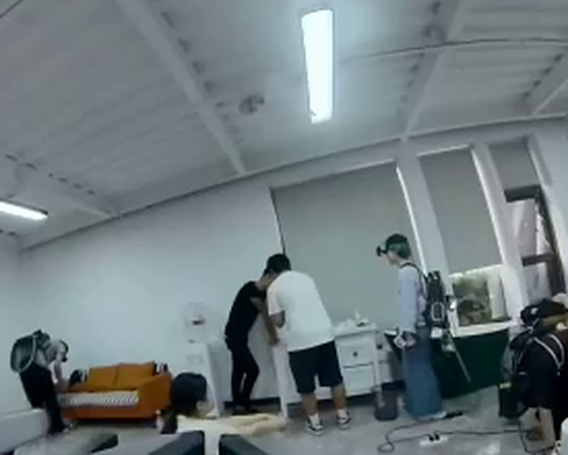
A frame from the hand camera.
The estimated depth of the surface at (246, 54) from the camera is 2.2 meters.
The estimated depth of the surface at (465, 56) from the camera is 2.6 meters.
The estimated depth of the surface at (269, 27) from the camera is 2.0 meters.
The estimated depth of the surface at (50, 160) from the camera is 2.5 meters.
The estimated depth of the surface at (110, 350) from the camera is 3.4 meters.
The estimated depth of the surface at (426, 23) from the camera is 2.2 meters.
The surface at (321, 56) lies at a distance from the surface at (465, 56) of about 1.6 meters.
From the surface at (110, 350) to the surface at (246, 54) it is 3.6 meters.
